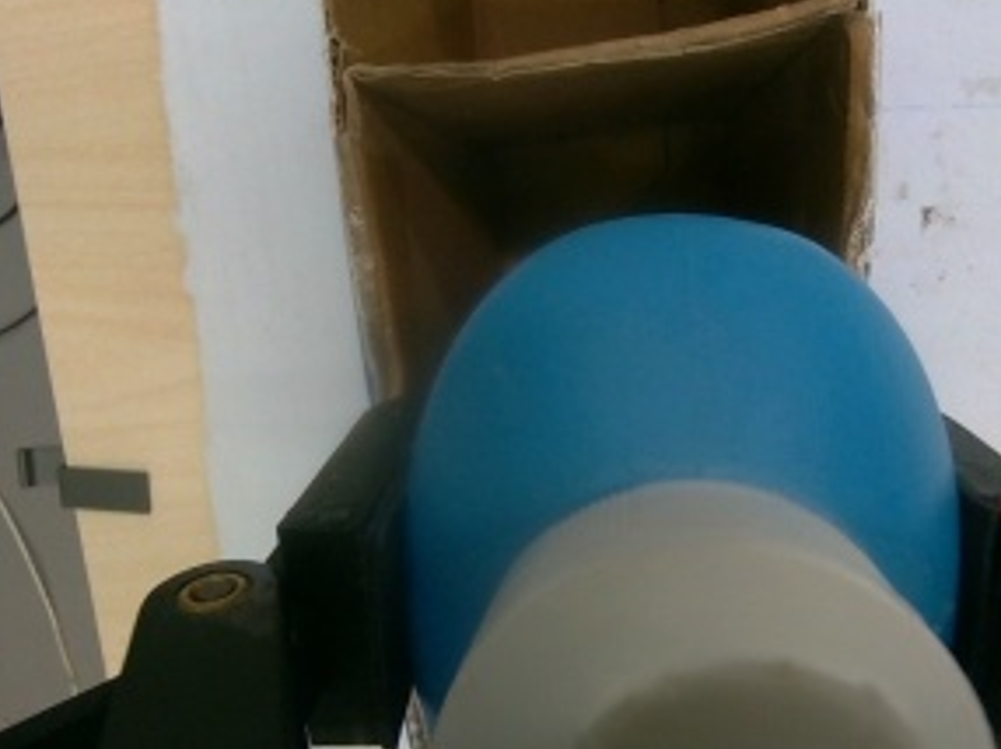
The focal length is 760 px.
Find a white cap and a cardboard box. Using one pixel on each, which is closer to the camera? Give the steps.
White cap: at (705, 670), depth: about 4.9 cm
Cardboard box: at (467, 68), depth: about 14.3 cm
Comparison: 4.9 < 14.3
Answer: white cap
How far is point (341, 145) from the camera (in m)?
0.145
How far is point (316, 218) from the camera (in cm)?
32.0
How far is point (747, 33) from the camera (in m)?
0.139
